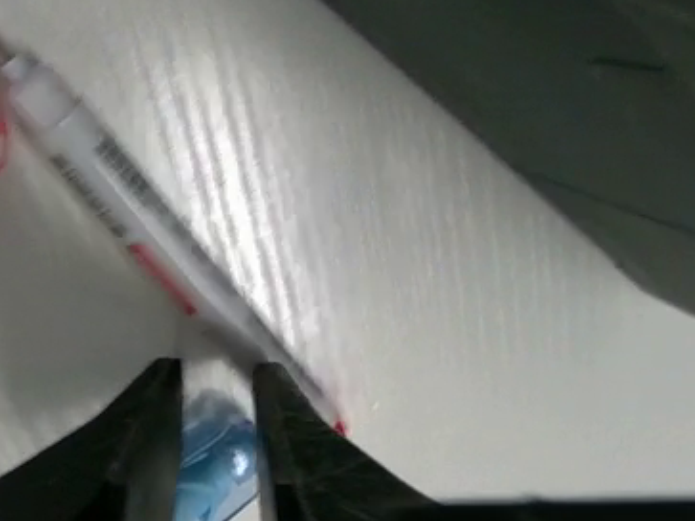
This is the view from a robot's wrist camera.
sideways alignment to the white pen @ (x=94, y=165)	left by 2.0 cm
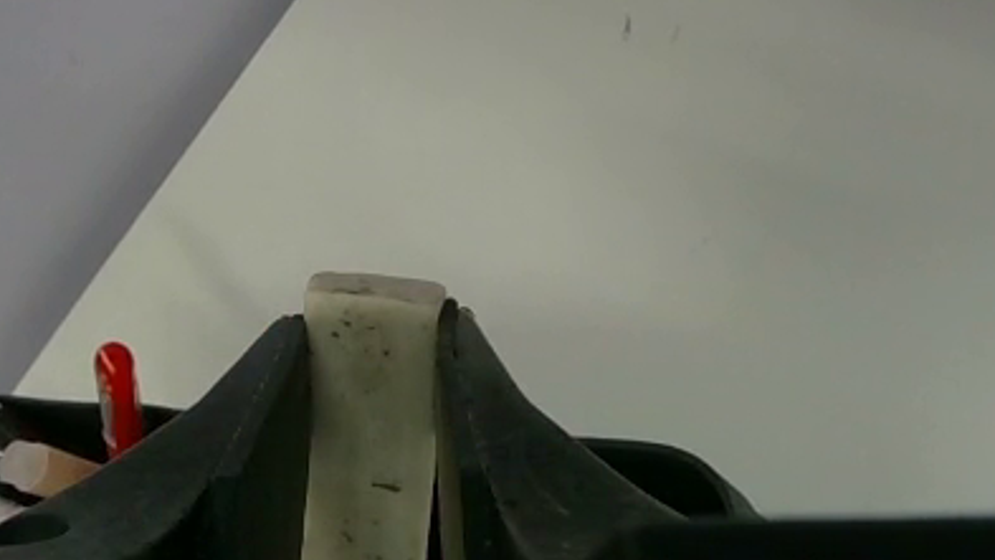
sideways alignment to the red pen @ (x=115, y=363)	left by 6.2 cm
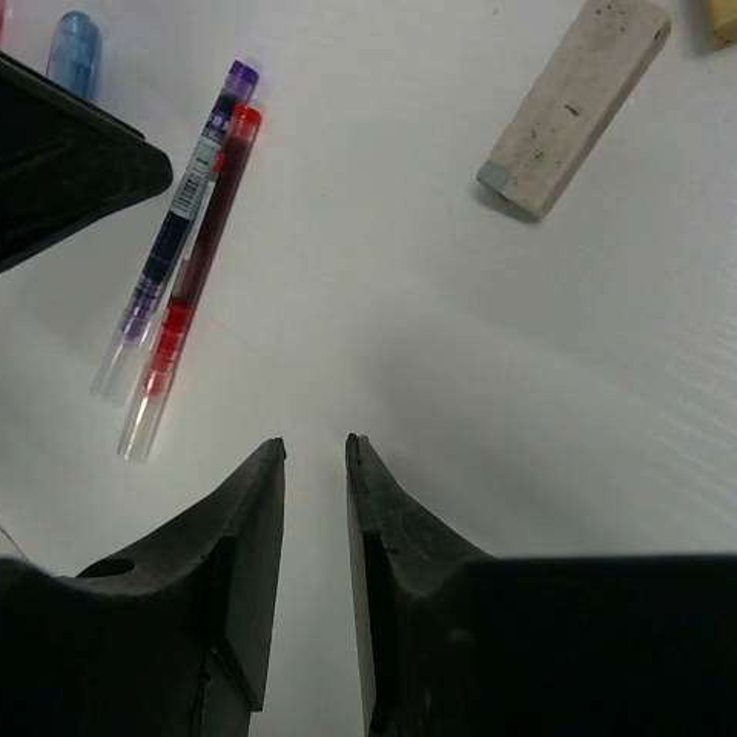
sideways alignment to the eraser @ (x=614, y=39)	right by 7.4 cm
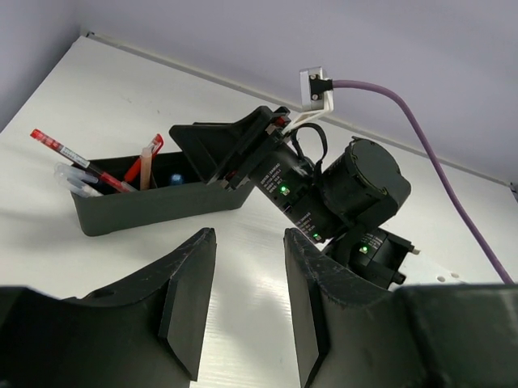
sideways alignment to the red pen @ (x=157, y=143)	left by 11.4 cm
